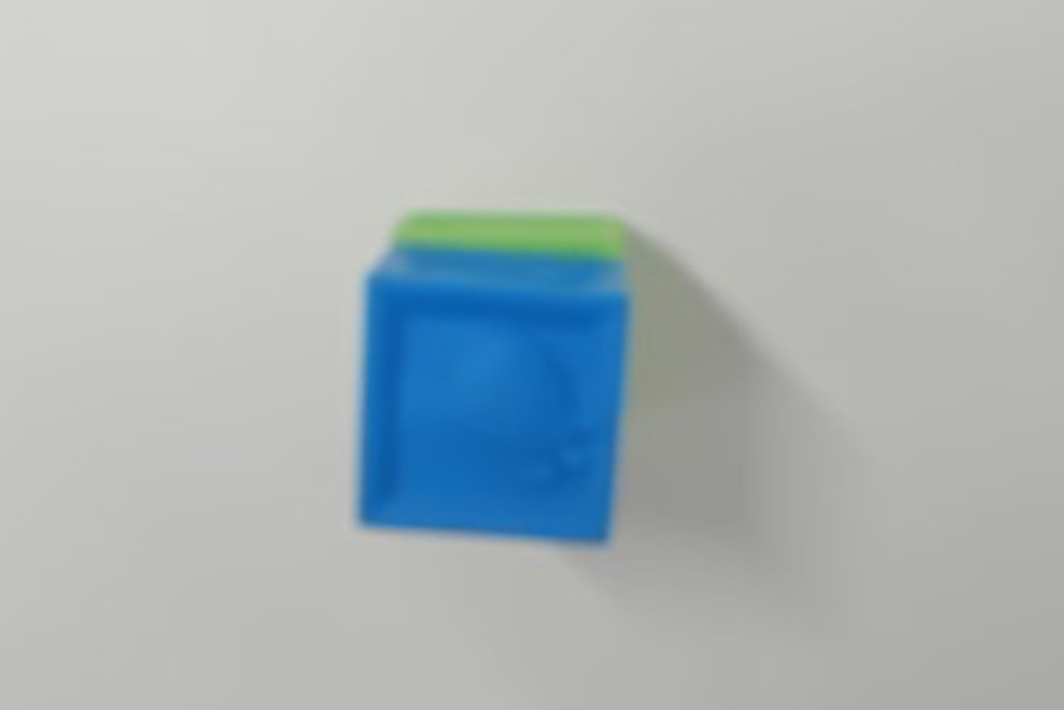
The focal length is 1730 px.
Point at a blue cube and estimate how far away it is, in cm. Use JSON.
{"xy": [492, 348], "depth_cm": 35.6}
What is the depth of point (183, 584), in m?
0.474
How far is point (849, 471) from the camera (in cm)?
46.6
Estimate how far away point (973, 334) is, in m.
0.456
